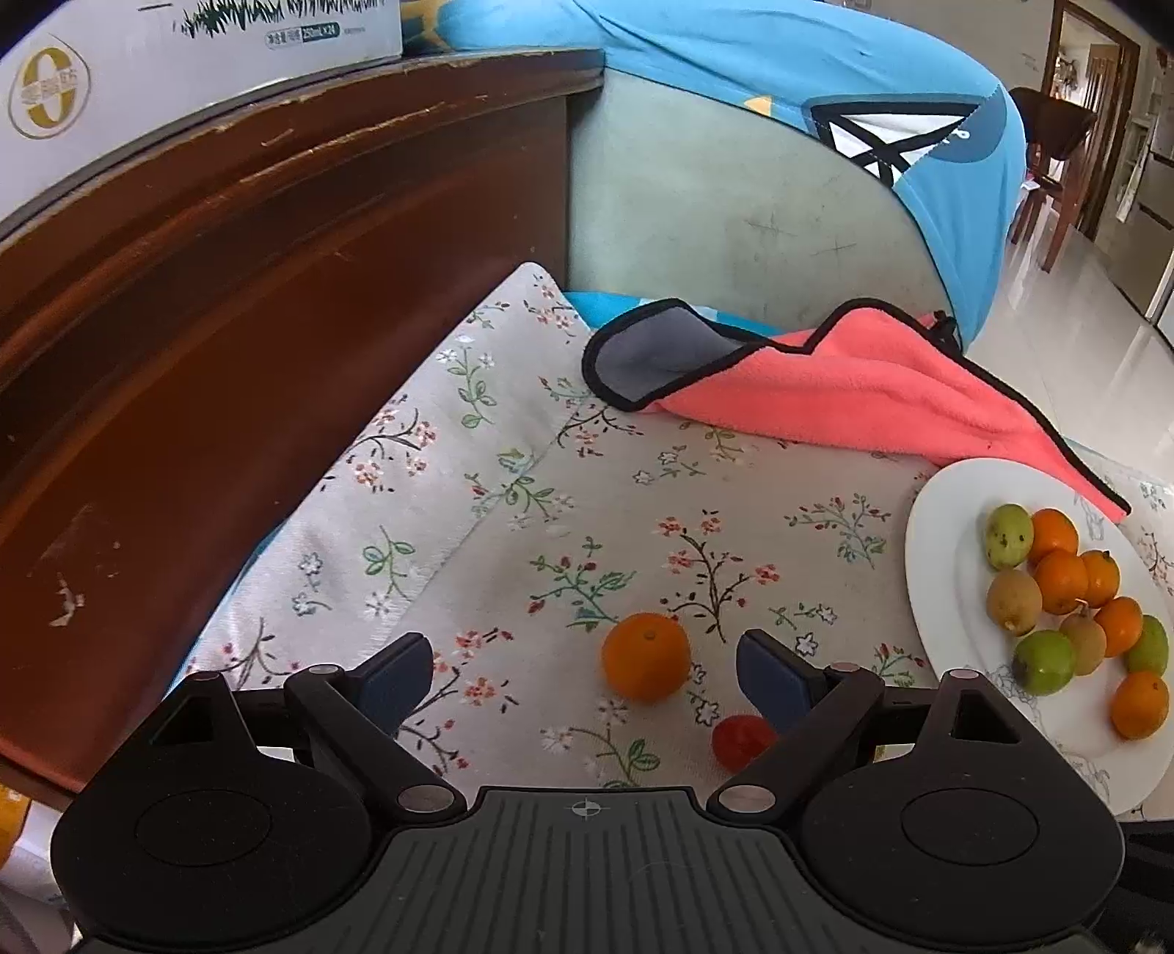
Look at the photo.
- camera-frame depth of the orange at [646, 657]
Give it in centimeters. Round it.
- about 17 cm
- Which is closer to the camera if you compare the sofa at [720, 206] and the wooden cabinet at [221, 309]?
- the wooden cabinet
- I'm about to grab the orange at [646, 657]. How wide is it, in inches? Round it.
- about 1 in
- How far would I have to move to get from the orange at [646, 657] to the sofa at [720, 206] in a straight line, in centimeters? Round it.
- about 30 cm
